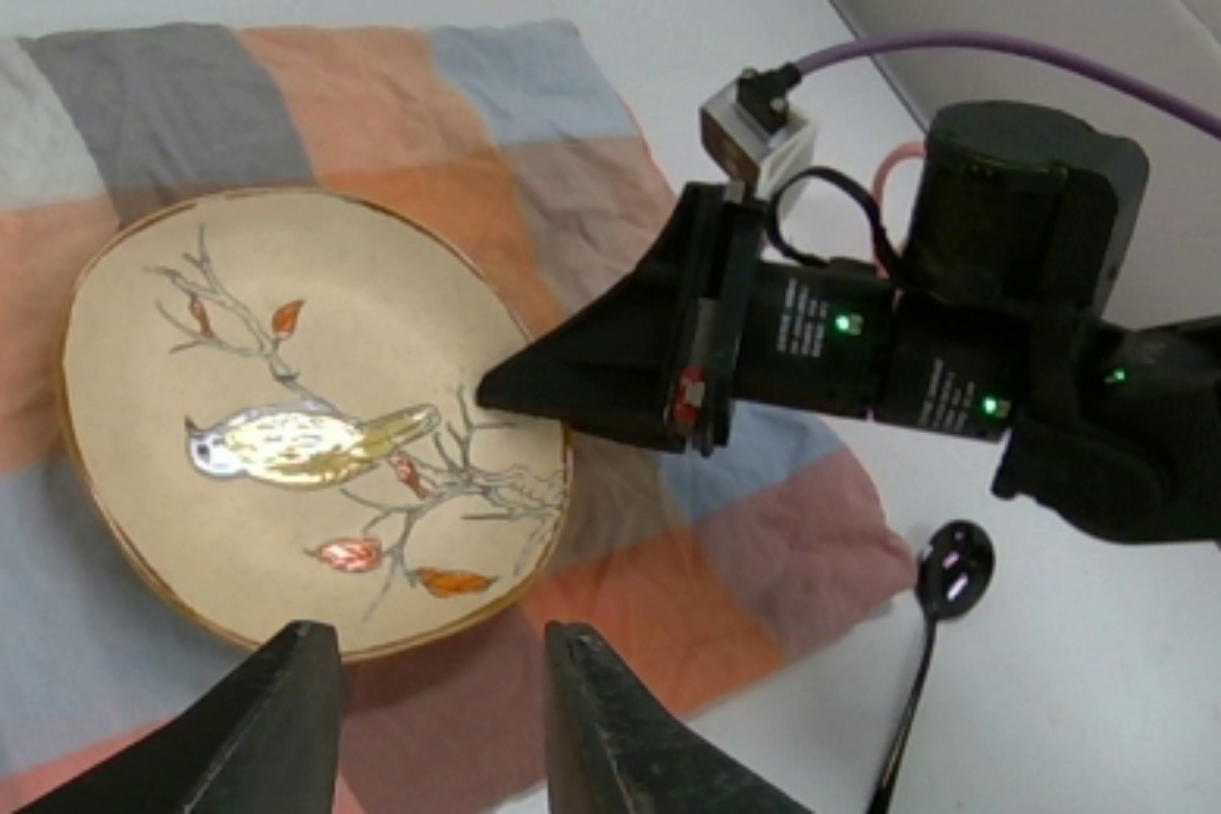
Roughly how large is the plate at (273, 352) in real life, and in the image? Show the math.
True size ≈ 19.1 cm
Edges: (223, 195), (398, 648)
Apparent size = √((398 − 223)² + (648 − 195)²) = 486 px
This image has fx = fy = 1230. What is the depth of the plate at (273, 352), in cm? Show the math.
Depth = focal length × true size / apparent size = 1230 × 19.1 / 486 = 48.3 cm
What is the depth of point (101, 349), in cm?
43.4
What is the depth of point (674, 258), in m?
0.480
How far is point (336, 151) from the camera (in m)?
0.547
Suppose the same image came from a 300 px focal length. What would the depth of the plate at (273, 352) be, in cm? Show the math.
Depth = focal length × true size / apparent size = 300 × 19.1 / 486 = 11.8 cm
